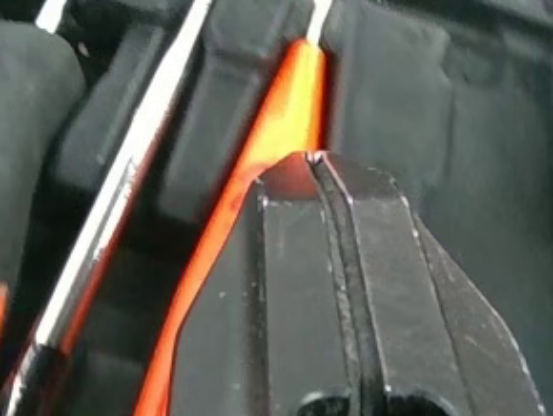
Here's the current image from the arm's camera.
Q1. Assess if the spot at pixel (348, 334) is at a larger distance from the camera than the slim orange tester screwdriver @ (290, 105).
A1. nope

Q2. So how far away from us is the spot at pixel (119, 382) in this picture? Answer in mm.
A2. around 102 millimeters

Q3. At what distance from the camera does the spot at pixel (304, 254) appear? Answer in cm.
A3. around 7 centimeters

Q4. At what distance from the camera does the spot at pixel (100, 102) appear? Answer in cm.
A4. around 11 centimeters

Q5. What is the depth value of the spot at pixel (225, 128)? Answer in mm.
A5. around 117 millimeters

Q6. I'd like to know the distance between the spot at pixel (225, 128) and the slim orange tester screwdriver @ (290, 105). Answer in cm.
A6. around 1 centimeter

